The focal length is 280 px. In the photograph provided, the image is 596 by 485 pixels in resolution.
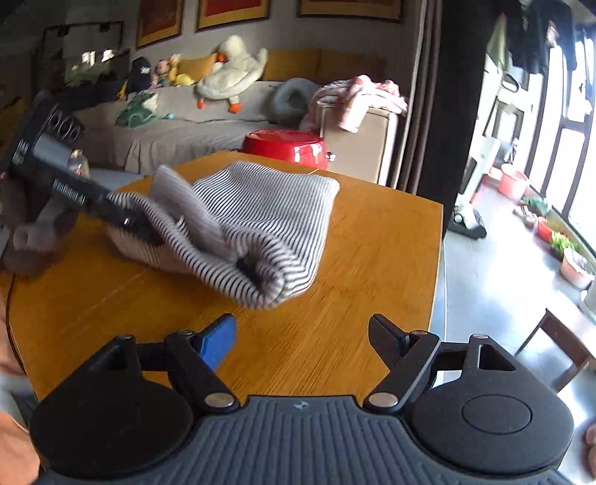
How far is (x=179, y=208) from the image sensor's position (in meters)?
0.224

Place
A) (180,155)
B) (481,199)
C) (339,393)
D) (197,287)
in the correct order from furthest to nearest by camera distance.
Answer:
(481,199), (180,155), (197,287), (339,393)

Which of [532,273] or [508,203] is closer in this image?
[532,273]

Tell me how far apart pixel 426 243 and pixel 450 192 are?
1.165 metres

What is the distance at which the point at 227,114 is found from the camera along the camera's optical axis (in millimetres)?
1620

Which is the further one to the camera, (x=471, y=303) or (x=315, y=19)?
(x=315, y=19)

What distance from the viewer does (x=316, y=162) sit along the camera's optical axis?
71.8cm

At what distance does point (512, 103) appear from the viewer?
1.149 m

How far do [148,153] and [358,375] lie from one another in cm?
153.2

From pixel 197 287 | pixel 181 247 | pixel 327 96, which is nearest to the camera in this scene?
pixel 181 247

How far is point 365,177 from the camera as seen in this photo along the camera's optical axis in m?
0.923

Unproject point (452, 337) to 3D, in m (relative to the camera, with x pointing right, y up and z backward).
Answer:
(0.550, -0.304, -0.874)

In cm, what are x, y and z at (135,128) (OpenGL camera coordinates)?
(-108.6, 82.0, -145.0)

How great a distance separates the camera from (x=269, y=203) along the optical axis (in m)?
0.330

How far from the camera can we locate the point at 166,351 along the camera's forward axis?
78 millimetres

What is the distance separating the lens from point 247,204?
32.6 cm

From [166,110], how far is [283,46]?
103.7 cm

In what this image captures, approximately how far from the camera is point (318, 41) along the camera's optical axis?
138.0 cm

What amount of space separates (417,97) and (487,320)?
3.097 feet

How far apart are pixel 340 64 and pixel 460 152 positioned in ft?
2.893

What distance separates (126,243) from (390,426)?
0.898 feet

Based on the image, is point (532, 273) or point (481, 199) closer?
point (532, 273)

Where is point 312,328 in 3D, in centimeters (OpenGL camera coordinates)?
(0.9, -6.0, -21.8)
